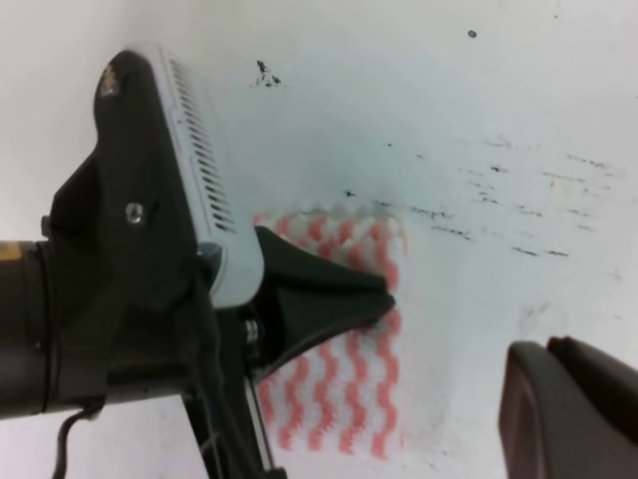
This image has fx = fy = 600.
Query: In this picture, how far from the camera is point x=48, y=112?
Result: 12.9 inches.
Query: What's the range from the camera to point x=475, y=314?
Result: 10.9 inches.
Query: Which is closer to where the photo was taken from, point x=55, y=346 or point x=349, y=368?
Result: Point x=55, y=346.
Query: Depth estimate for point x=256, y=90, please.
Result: 11.9 inches.
